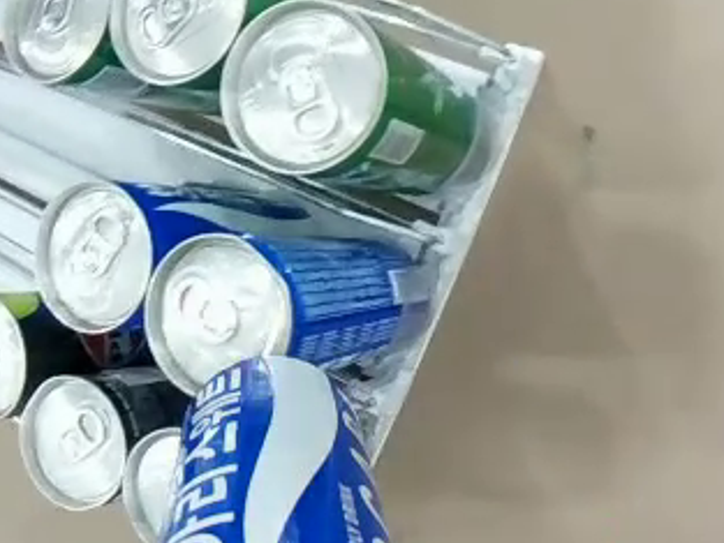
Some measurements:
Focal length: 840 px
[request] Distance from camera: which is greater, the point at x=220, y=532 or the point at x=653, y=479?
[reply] The point at x=653, y=479.
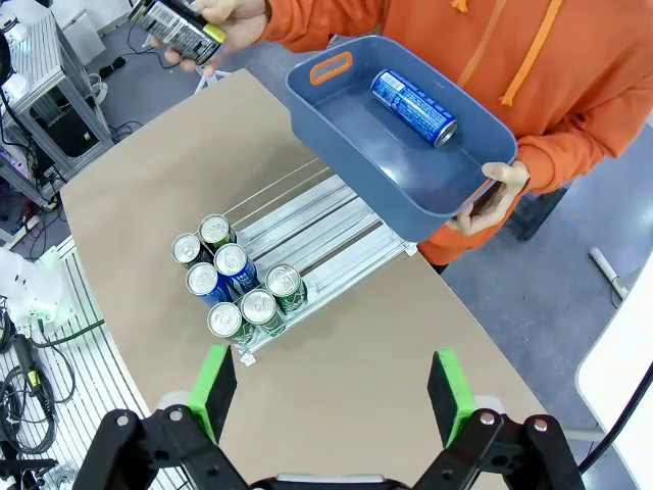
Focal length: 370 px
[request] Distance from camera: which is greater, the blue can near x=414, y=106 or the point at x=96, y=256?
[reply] The point at x=96, y=256.
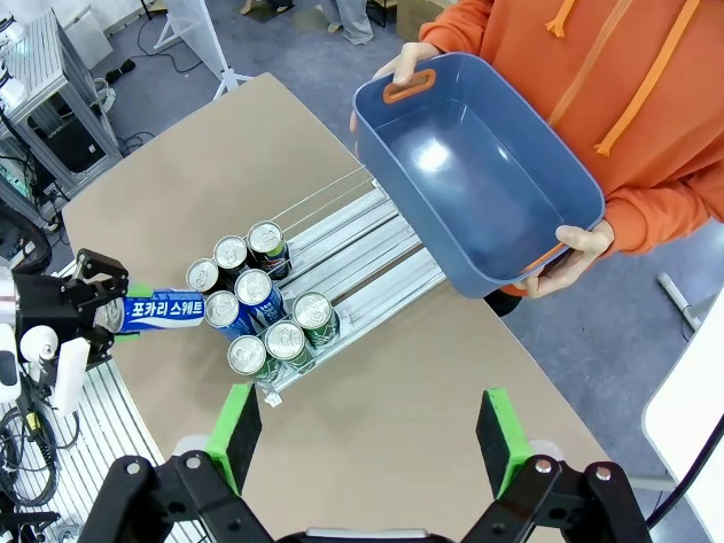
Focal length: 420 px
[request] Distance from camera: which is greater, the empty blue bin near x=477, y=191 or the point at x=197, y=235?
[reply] The point at x=197, y=235.
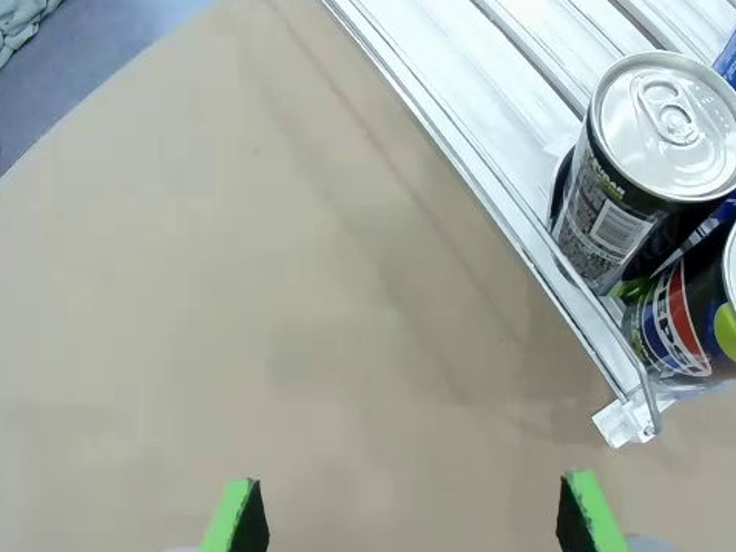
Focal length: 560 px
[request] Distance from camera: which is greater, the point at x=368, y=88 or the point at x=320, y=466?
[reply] The point at x=368, y=88.
